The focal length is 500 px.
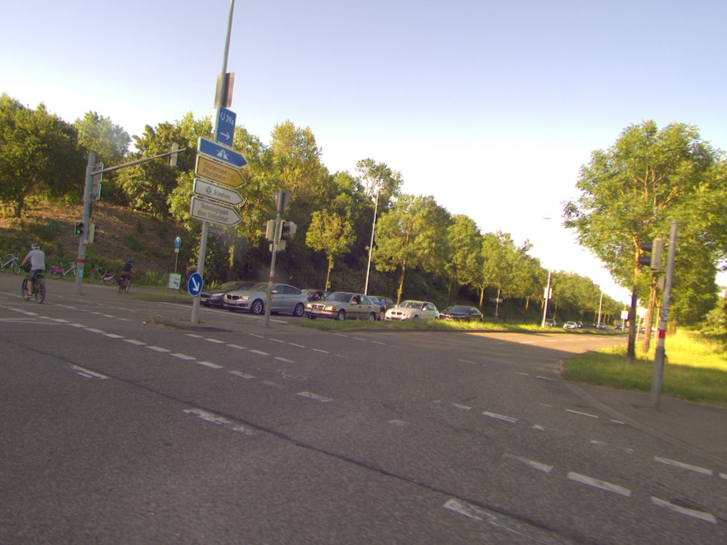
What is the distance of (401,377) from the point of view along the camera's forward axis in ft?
31.6

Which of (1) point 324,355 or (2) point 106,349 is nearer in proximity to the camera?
(2) point 106,349

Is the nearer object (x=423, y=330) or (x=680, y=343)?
(x=423, y=330)

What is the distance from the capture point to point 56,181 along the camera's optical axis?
109 feet

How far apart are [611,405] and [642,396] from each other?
6.56 ft

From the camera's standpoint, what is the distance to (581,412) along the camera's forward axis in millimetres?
8790

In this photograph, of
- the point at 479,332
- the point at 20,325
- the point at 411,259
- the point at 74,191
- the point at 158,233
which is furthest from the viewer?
the point at 411,259

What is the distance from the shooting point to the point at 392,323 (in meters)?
22.5

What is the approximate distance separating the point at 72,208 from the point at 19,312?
2975cm

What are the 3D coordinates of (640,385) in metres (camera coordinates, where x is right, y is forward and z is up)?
(6.52, 12.13, -2.58)

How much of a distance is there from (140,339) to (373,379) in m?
4.58

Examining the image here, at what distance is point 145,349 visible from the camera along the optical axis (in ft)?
27.3

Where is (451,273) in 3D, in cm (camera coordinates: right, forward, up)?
(951, 5491, -10)

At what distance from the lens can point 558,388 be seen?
1126cm

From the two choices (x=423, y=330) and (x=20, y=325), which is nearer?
(x=20, y=325)

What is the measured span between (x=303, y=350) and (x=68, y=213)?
113 ft

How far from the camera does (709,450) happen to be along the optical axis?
7.14 metres

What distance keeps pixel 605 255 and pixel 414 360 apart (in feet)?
59.6

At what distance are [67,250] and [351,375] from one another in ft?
97.9

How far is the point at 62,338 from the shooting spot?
823 cm

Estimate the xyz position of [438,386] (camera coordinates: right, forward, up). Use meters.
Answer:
(1.38, 9.28, -2.04)

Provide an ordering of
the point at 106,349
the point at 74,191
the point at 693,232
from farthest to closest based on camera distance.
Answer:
the point at 74,191 > the point at 693,232 > the point at 106,349

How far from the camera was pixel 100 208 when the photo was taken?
132 feet
